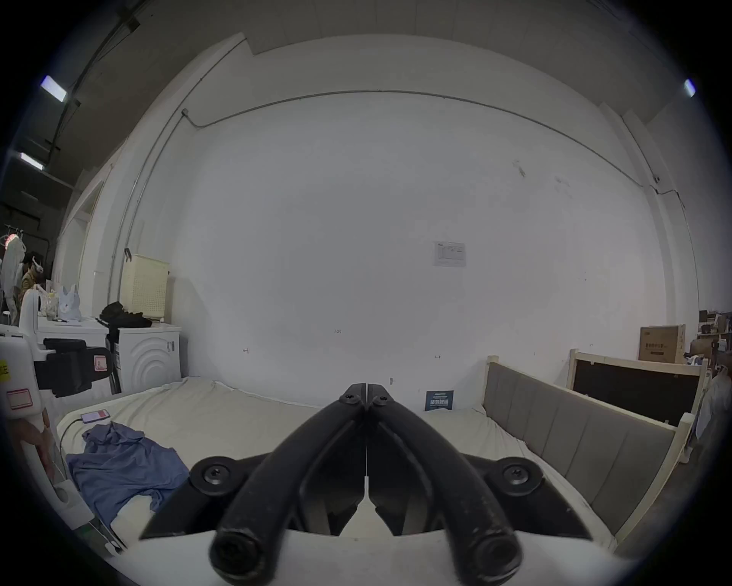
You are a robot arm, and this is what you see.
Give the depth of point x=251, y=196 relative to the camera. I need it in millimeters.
1454 mm.
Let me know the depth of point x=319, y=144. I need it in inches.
57.9 in.
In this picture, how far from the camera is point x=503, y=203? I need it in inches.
51.6 in.
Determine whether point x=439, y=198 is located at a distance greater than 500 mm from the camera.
Yep.
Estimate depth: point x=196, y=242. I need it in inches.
57.4 in.
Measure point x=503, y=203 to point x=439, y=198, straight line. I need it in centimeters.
52.0 cm.
